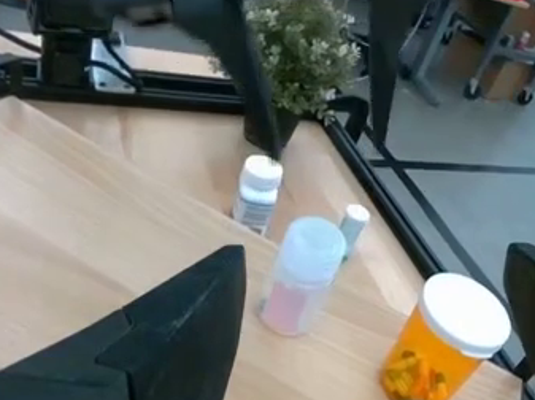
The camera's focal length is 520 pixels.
For the next grasp on the white-capped bottle located at 256,197, shift left or shift right? left
Checking: how far is the white-capped bottle located at 256,197 from my camera right now? In millimetres, please. A rough figure will do. Just the number. 513
